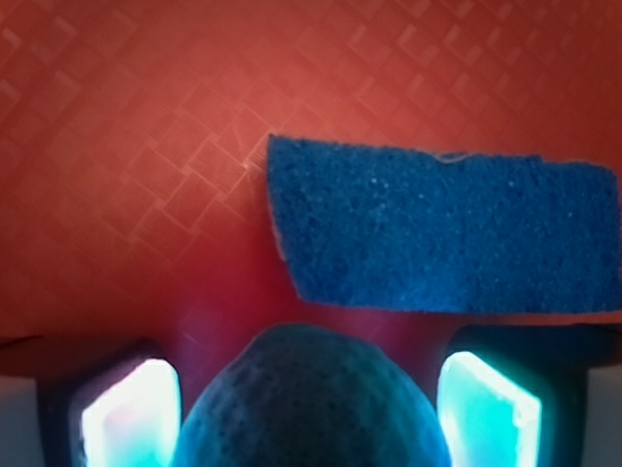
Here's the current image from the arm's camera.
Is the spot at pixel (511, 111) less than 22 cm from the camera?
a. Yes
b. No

a

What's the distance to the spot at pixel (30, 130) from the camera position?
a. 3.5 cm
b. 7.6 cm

b

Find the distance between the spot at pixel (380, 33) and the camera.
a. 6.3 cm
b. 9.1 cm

b

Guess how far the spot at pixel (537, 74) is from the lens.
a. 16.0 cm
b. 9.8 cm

b

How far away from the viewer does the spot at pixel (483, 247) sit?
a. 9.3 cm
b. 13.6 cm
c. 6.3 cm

a

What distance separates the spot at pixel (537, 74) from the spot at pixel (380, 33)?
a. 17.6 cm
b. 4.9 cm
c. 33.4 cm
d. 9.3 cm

b

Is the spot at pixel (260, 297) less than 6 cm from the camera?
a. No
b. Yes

a

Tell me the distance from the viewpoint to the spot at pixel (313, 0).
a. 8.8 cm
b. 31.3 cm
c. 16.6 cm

a

